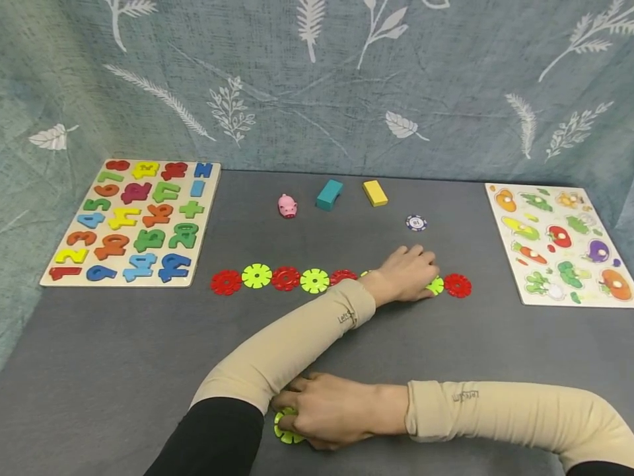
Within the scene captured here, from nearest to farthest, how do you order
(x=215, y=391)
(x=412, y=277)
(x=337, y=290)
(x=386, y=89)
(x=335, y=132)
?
1. (x=215, y=391)
2. (x=337, y=290)
3. (x=412, y=277)
4. (x=386, y=89)
5. (x=335, y=132)

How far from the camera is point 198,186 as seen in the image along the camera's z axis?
0.64m

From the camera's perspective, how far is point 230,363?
0.32 metres

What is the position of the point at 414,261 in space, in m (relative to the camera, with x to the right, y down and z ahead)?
(0.147, 0.039, 0.485)

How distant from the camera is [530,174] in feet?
2.23

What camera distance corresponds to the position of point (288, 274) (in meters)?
0.55

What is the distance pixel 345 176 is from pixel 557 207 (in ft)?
1.46

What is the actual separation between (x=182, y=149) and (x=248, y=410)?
542mm

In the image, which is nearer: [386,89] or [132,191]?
[386,89]

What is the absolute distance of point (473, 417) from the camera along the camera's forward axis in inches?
12.79

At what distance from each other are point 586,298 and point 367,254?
0.38 metres

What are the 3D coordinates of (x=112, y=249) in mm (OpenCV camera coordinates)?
(-331, 21, 553)

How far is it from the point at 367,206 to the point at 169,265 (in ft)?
1.21

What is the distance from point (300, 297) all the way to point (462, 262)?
0.30 meters

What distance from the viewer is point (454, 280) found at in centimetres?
55.5

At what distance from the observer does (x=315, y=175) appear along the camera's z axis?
68.3 cm

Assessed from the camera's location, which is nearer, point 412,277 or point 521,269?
point 412,277

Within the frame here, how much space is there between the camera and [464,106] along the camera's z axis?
546 millimetres

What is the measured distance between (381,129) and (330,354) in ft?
1.43

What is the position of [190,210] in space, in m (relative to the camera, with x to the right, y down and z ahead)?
(-0.225, -0.055, 0.601)

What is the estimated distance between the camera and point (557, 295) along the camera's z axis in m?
0.54

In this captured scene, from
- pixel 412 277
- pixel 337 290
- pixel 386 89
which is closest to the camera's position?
pixel 337 290

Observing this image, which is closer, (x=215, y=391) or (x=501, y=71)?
(x=215, y=391)
